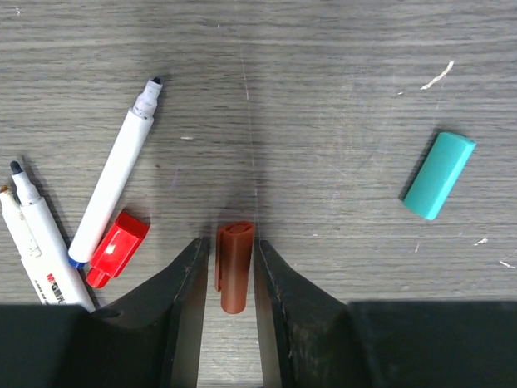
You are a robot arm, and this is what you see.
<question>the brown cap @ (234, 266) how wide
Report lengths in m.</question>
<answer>0.014 m.</answer>
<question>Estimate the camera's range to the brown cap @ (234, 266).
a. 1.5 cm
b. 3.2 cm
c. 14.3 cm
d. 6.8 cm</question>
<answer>c</answer>
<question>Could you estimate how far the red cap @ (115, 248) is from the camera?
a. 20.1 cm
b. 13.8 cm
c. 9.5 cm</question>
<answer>b</answer>
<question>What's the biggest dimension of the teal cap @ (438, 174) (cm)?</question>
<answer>3.0 cm.</answer>
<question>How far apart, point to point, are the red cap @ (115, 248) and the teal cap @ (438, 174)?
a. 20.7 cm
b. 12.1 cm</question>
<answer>b</answer>
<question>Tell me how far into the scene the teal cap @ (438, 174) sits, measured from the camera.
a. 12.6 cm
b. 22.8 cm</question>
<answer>a</answer>
